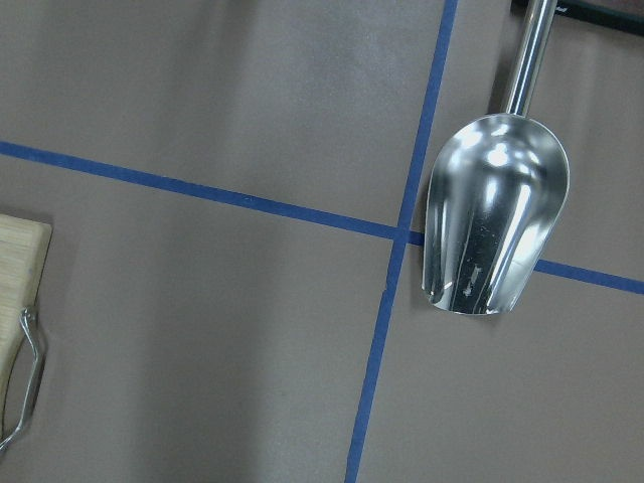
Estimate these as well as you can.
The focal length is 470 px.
Query: So how far away from us is the point at (x=290, y=22) in this picture?
Result: Close to 36.3 cm.
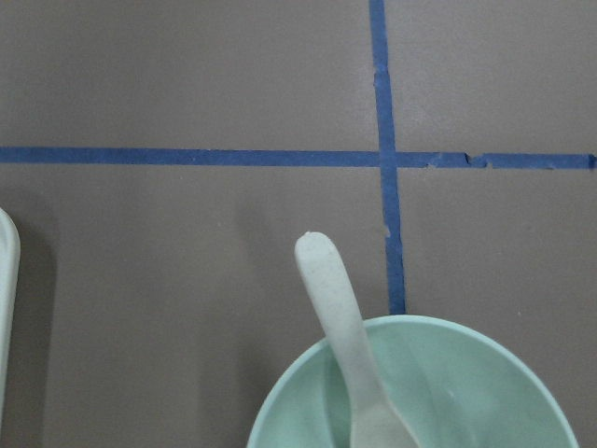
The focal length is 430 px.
Query: So how far away from us is the point at (x=579, y=97) in this picture?
Result: Close to 27.3 cm.
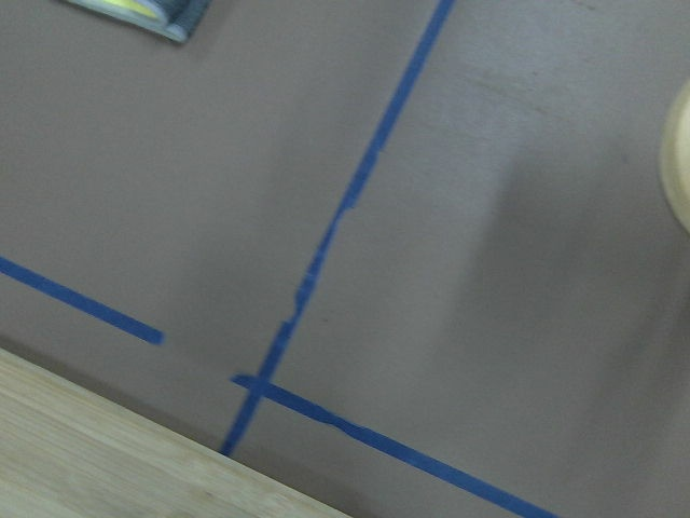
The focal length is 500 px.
Query: So how far away from us is the point at (x=347, y=437) in this picture?
Result: Close to 32.3 cm.
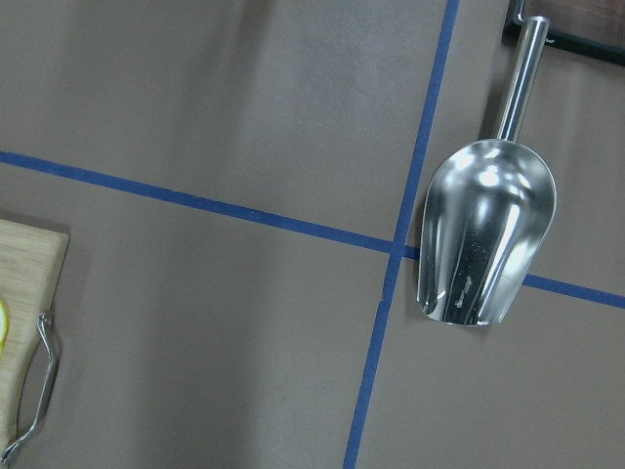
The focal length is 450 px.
Query: So how far away from us is the point at (x=367, y=145) in this picture?
Result: Close to 37.5 cm.
